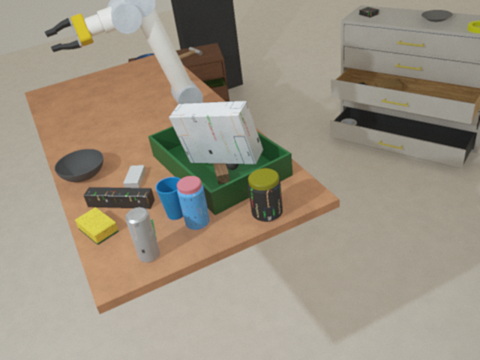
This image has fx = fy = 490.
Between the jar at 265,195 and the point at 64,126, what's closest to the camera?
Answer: The jar at 265,195
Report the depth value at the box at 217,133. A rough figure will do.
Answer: 1.3 m
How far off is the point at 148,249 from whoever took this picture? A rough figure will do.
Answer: 1.1 m
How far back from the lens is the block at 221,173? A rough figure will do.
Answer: 1.4 m
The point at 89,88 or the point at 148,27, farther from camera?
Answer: The point at 89,88
